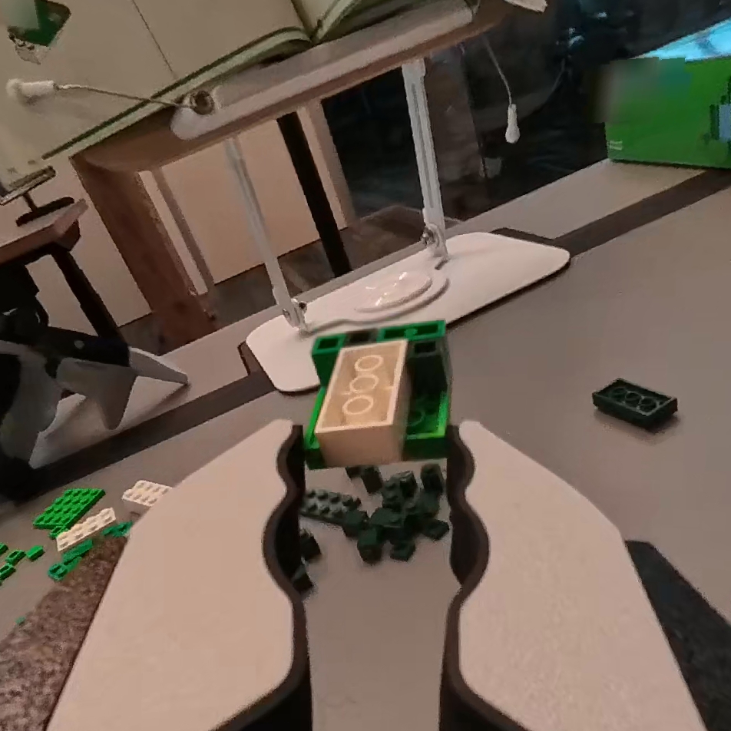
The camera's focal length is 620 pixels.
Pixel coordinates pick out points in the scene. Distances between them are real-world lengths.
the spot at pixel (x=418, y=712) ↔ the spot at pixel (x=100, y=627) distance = 13.0 cm
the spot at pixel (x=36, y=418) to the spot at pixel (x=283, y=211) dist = 355.6 cm
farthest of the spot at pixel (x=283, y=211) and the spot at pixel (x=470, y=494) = the spot at pixel (x=283, y=211)
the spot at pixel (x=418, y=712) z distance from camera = 17.0 cm
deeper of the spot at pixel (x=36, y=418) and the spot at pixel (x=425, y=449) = the spot at pixel (x=36, y=418)
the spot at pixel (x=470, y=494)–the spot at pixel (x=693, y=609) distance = 3.7 cm
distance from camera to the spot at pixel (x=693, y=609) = 7.7 cm
